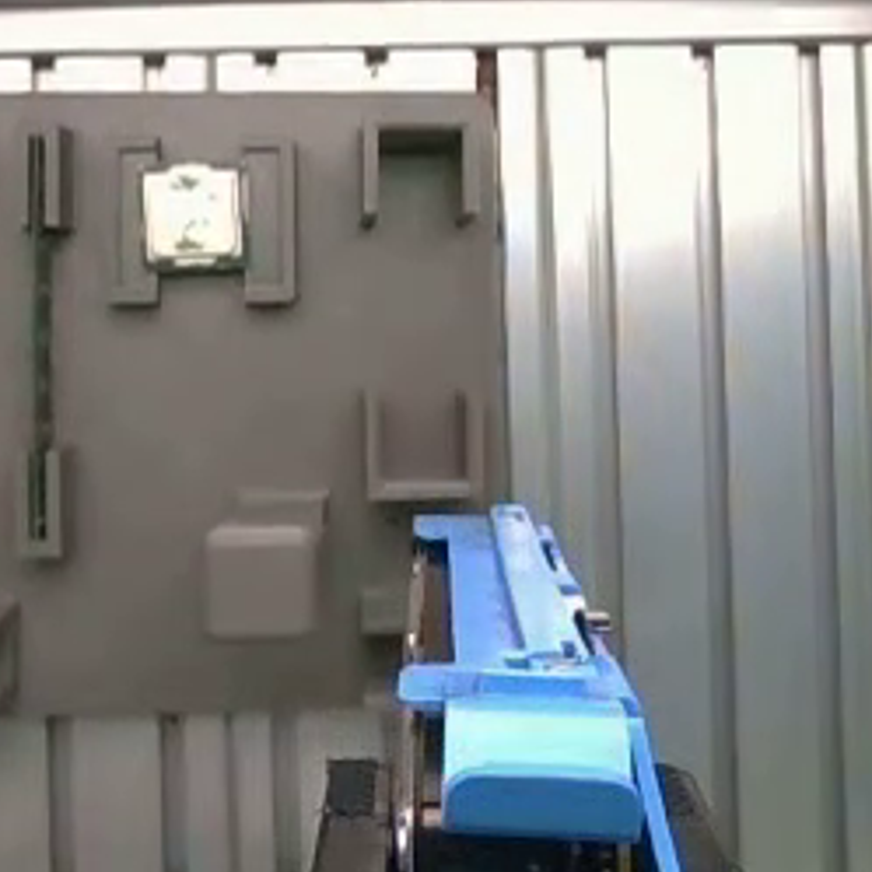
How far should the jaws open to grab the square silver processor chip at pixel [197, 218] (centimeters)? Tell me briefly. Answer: The breadth of the square silver processor chip at pixel [197, 218] is about 3.3 centimeters.
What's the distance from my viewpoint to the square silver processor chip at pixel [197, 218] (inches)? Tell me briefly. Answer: The camera is separated from the square silver processor chip at pixel [197, 218] by 18.7 inches.
